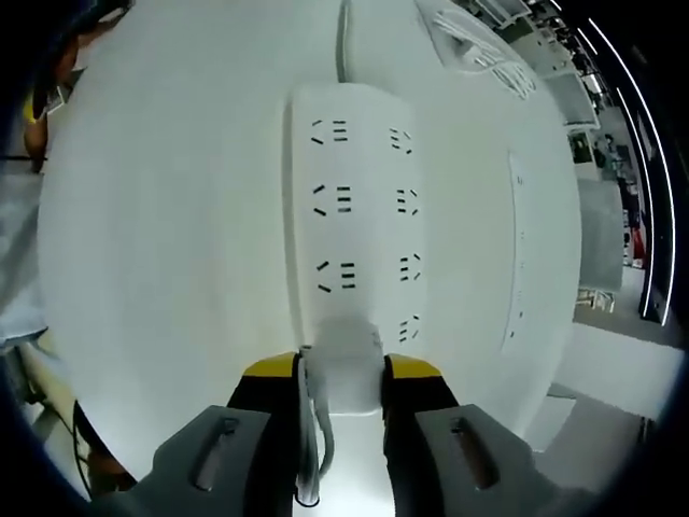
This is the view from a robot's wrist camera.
Operator: What's the 3D distance the surface at [391, 289] to the surface at [291, 338]? Round it.
Robot: It's about 8cm.
Operator: Estimate the camera's range to the surface at [461, 381]. Round it.
Robot: Close to 23cm.
Operator: How far do you reckon the white desk at pixel [163, 237] is from the white power strip at pixel [350, 195]? Round it.
Robot: approx 13cm
Operator: The surface at [425, 282] is how far from the camera? Round it.
Robot: It's 19cm away.
Operator: I'd like the distance from the camera to the white power strip at pixel [350, 195]. Round it.
Robot: It's about 13cm away.
